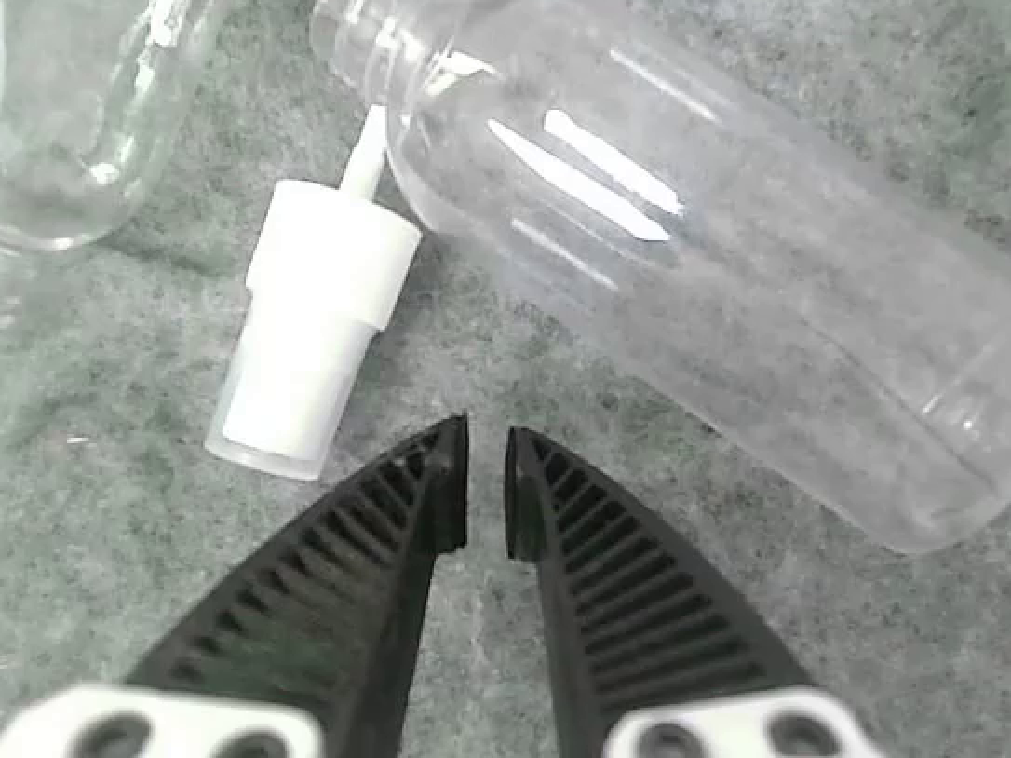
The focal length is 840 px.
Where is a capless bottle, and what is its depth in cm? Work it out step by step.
Position in the image: (714, 293)
Edges: (604, 348), (768, 102)
Span in the image = sqrt((768 - 604)^2 + (348 - 102)^2) = 296 px
True span ≈ 5.2 cm
Depth = focal length * true span / span in the image = 840 * 5.2 / 296 = 14.8 cm
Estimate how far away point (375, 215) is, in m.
0.130
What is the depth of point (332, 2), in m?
0.150
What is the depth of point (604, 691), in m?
0.083
